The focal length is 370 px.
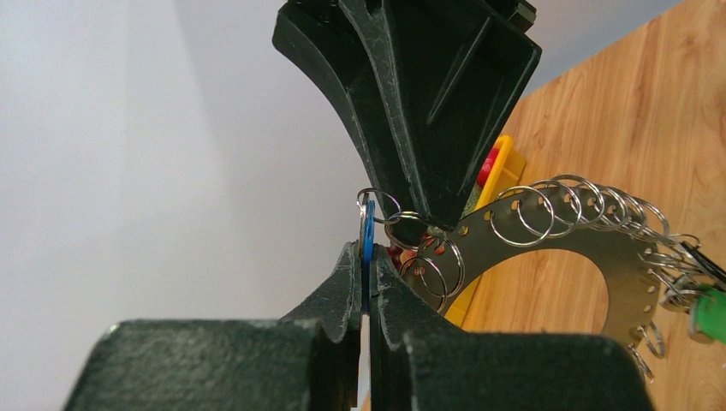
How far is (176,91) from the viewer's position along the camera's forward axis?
71.4 cm

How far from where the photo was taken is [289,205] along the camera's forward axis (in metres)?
0.757

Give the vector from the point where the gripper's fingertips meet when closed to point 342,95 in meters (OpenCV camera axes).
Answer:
(-0.011, -0.067, 0.014)

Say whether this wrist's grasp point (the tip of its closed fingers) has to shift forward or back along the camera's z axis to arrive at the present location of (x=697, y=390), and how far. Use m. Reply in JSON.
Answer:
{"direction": "forward", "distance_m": 0.142}

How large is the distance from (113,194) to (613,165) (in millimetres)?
785

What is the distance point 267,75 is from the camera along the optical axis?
79.3 centimetres

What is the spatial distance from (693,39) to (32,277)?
1.014 meters

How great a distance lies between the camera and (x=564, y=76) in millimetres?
696

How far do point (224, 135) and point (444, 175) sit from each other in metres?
0.697

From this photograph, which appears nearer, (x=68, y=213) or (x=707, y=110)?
(x=707, y=110)

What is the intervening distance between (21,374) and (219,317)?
0.280 m

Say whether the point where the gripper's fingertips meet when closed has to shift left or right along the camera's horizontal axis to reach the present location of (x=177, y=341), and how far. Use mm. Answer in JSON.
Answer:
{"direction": "left", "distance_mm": 16}

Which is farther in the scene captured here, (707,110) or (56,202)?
(56,202)

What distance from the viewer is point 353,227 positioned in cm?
80.2

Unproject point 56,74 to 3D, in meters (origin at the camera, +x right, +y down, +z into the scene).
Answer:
(-0.549, -0.235, 0.640)

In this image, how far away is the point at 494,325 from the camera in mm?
517

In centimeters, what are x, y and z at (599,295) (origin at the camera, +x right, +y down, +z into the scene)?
(25.3, 9.6, 40.4)

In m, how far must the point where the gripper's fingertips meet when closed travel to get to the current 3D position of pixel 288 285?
0.609

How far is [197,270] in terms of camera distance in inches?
26.27

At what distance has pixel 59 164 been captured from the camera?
24.33 inches

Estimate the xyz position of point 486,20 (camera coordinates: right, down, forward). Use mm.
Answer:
(43, -69, 134)

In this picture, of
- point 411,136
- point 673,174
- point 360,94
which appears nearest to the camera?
point 411,136

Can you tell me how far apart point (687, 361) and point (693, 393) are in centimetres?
2.5

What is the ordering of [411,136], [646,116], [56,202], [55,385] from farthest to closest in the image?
[56,202]
[55,385]
[646,116]
[411,136]

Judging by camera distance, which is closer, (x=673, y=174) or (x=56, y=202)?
(x=673, y=174)

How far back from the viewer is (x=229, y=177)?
2.370 ft

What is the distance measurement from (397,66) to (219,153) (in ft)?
2.204
